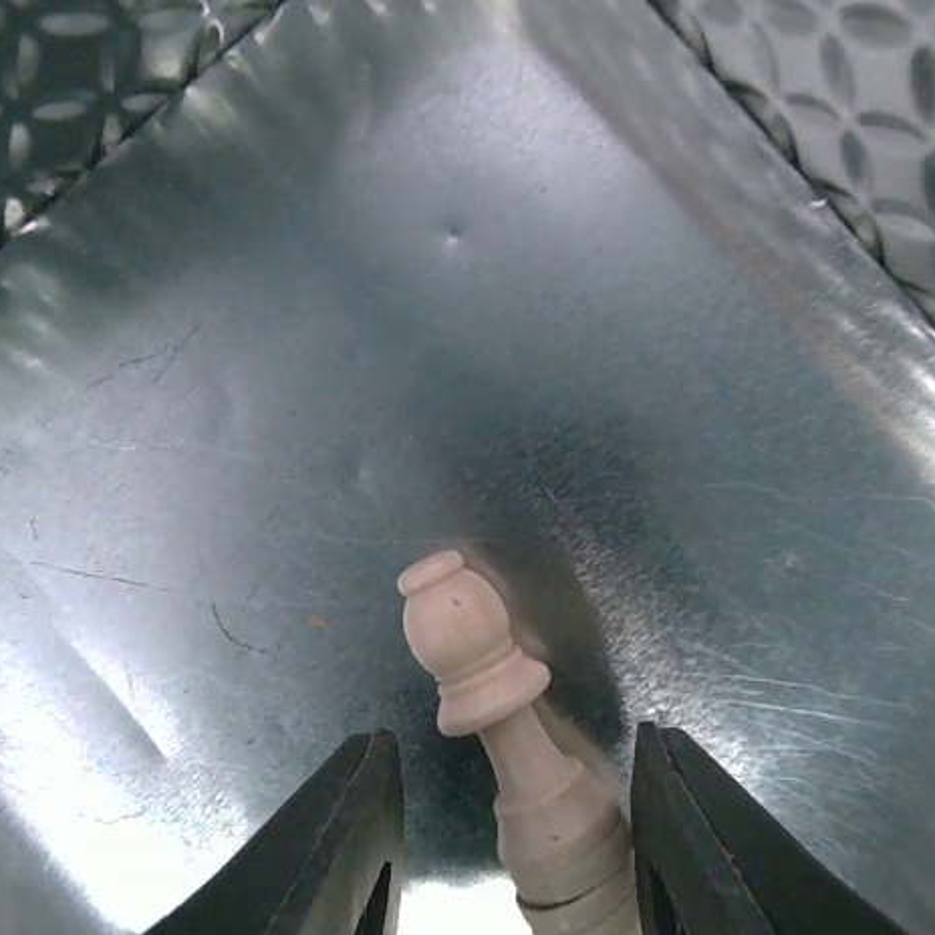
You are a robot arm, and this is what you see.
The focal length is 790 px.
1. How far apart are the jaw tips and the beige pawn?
~0.3 inches
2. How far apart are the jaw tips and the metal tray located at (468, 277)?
~2.6 inches
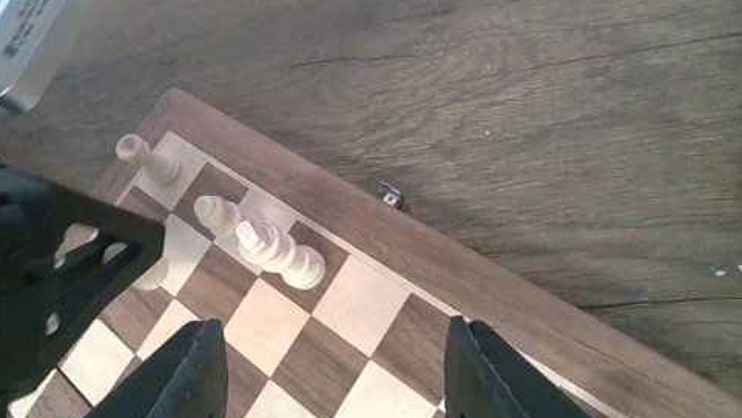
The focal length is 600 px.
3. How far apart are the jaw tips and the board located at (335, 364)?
~5.9 inches
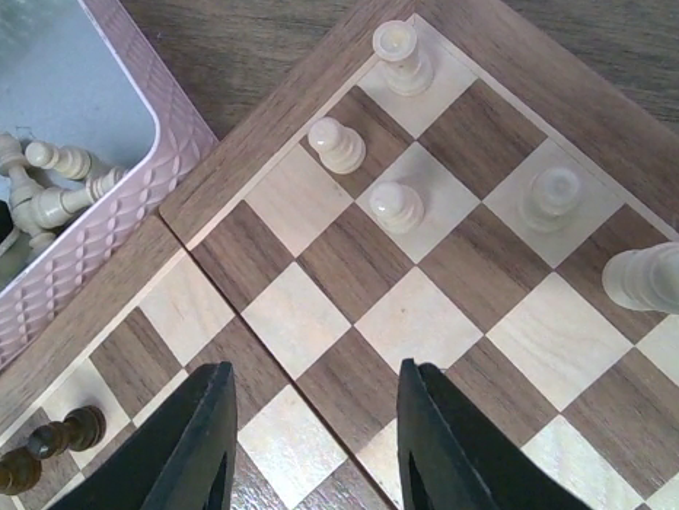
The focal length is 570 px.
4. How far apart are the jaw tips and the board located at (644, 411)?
~4.8 inches
